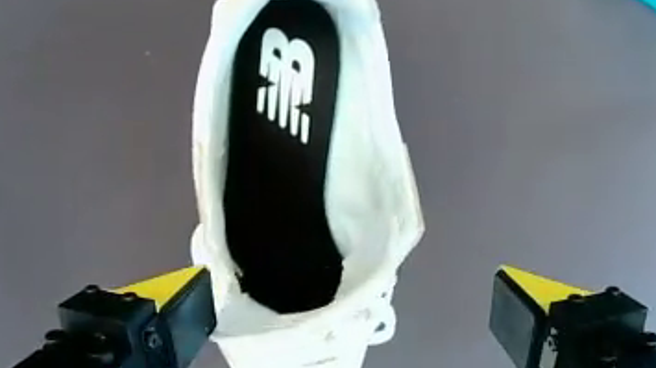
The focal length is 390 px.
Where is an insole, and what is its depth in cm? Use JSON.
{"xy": [285, 73], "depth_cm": 20.2}
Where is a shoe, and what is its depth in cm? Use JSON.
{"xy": [311, 220], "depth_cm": 21.6}
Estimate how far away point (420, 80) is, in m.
0.269
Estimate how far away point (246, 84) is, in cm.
19.8
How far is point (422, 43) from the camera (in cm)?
26.7
